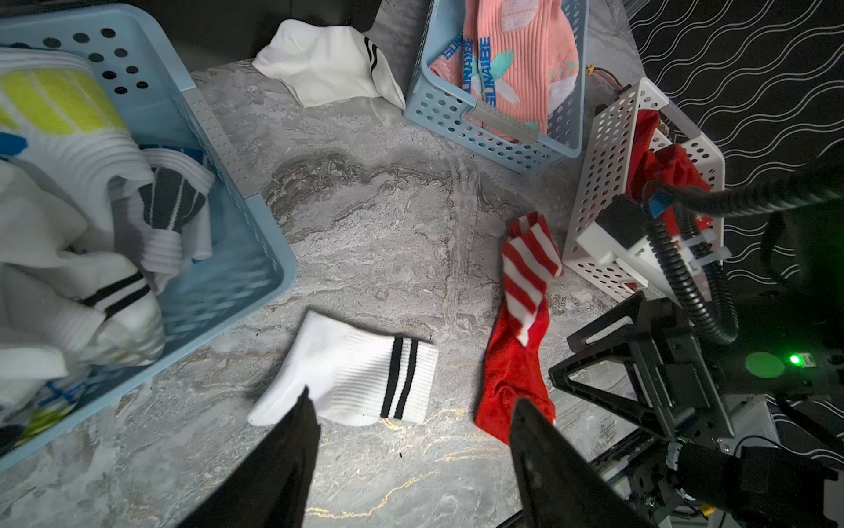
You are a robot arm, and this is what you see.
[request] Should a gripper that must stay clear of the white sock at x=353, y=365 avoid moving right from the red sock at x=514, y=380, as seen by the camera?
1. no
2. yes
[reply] 1
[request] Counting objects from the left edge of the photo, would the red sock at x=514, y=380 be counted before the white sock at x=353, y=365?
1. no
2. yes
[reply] 1
